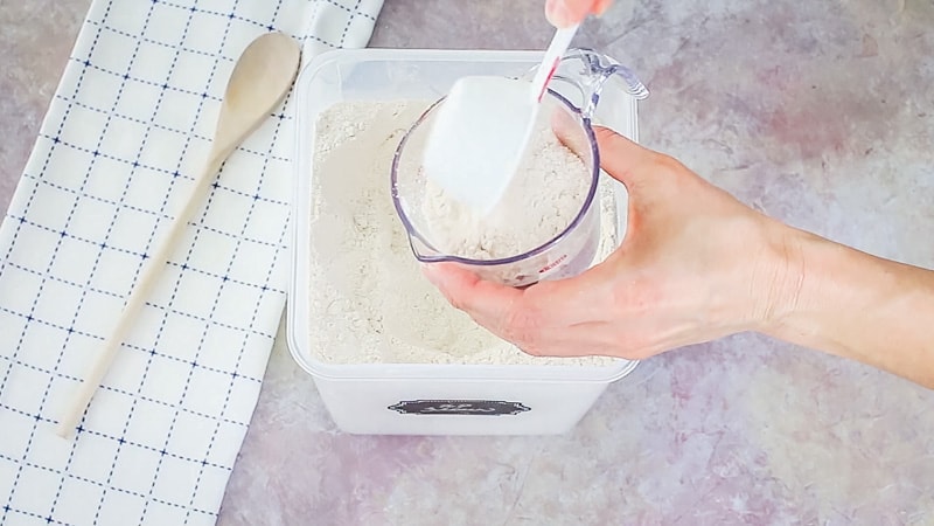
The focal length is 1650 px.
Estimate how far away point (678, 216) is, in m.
0.793
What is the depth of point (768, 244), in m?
0.804
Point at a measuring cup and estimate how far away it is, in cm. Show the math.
Pixel: (570, 131)
Edges: (423, 262), (633, 75)
Apparent size = sqrt((633 - 423)^2 + (262 - 75)^2) = 281 px
Actual size ≈ 14.2 cm
Depth = focal length * actual size / apparent size = 1650 * 14.2 / 281 = 83.4 cm
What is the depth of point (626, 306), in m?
0.779
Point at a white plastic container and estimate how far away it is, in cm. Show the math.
Pixel: (431, 382)
Edges: (385, 49), (462, 431)
Apparent size = sqrt((462 - 385)^2 + (431 - 49)^2) = 390 px
Actual size ≈ 21.9 cm
Depth = focal length * actual size / apparent size = 1650 * 21.9 / 390 = 92.7 cm
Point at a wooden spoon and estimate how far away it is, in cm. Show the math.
Pixel: (231, 127)
Edges: (63, 436), (284, 36)
Apparent size = sqrt((284 - 63)^2 + (436 - 36)^2) = 457 px
Actual size ≈ 28.5 cm
Depth = focal length * actual size / apparent size = 1650 * 28.5 / 457 = 102.9 cm
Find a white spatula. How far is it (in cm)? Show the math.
Pixel: (488, 131)
Edges: (446, 189), (572, 26)
Apparent size = sqrt((572 - 446)^2 + (189 - 26)^2) = 206 px
Actual size ≈ 9.7 cm
Depth = focal length * actual size / apparent size = 1650 * 9.7 / 206 = 77.7 cm
